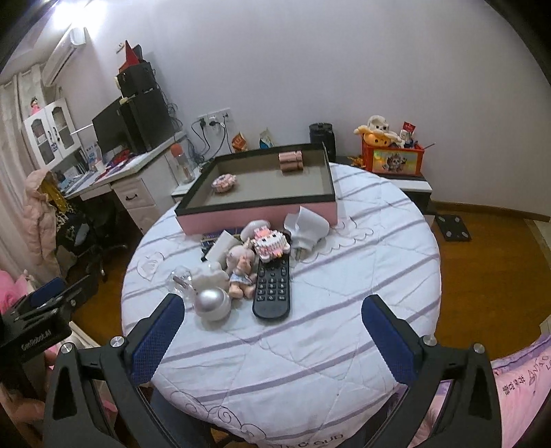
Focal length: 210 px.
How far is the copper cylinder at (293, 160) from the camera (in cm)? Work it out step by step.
Real span ≈ 5.3 cm
Edge pixels: (279, 163), (302, 159)
Apparent span = √((302 - 279)² + (163 - 159)²) = 23 px
Distance from the camera = focal length · real span / apparent span = 210 · 5.3 / 23 = 48.4 cm
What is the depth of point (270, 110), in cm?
109.8
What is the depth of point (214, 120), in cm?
118.0
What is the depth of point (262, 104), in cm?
108.0
